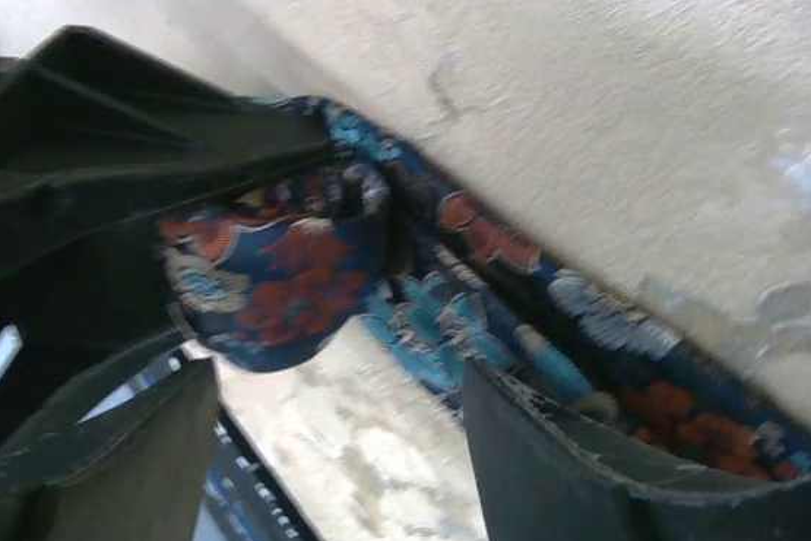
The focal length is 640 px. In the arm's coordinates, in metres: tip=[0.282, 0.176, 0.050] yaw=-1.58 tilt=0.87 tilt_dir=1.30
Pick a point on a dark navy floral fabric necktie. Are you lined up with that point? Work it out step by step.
Dark navy floral fabric necktie: at (363, 241)
Where the gripper would land, going straight down: (440, 297)
Offset right in the picture: about -0.014 m
Offset up in the picture: about 0.017 m
Picture right, in the arm's axes = (cos(yaw), sin(yaw)) = (cos(-1.58), sin(-1.58)) = (-0.009, -1.000)
Picture up, in the arm's axes = (-sin(yaw), cos(yaw)) = (1.000, -0.009)
Move = offset right * picture right + offset up * picture up = -0.014 * (-0.009, -1.000) + 0.017 * (1.000, -0.009) = (0.017, 0.014) m
Target = tip + move = (0.282, 0.176) + (0.017, 0.014) = (0.299, 0.190) m
Length of the move = sqrt(0.017^2 + 0.014^2) = 0.022 m
Lined up (within 0.02 m)? 0.022 >= 0.02, so no
